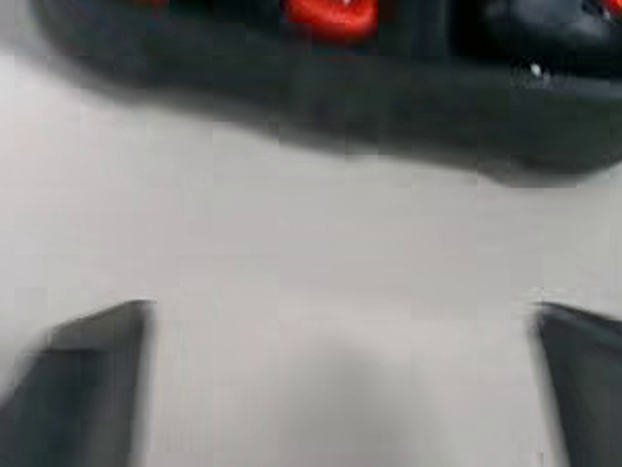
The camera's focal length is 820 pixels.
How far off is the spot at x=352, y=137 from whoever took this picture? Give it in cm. Roughly 15.8 cm.
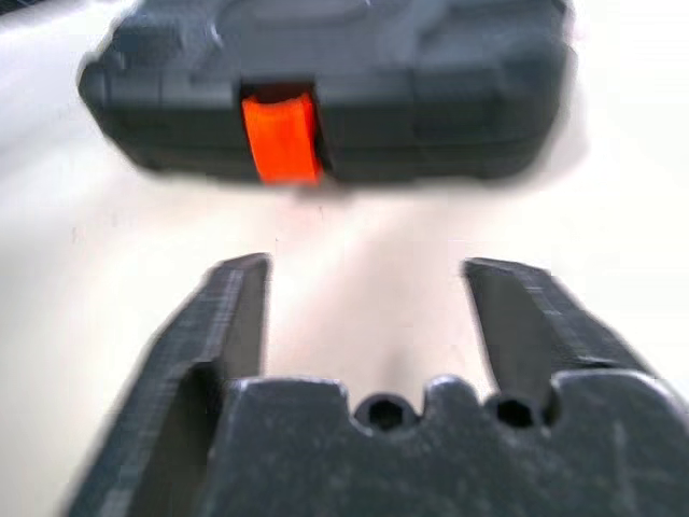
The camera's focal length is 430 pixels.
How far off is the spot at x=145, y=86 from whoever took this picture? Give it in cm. Roughly 19.7 cm.
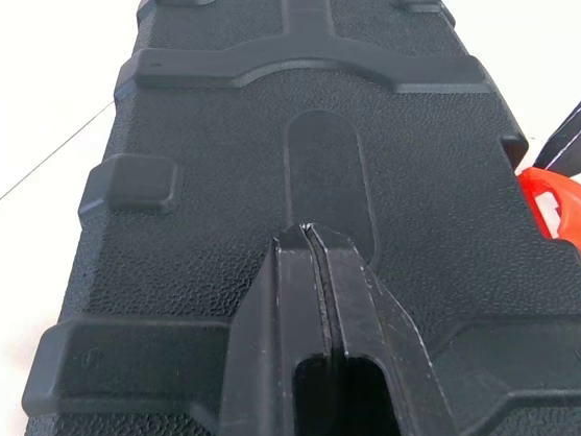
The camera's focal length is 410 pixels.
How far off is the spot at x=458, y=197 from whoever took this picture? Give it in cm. Roughly 10.9 cm.
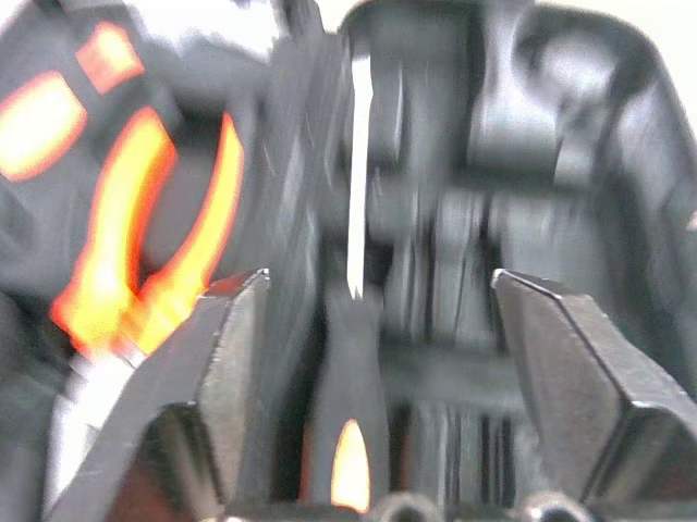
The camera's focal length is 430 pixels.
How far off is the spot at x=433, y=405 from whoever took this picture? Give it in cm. Roughly 12.1 cm.
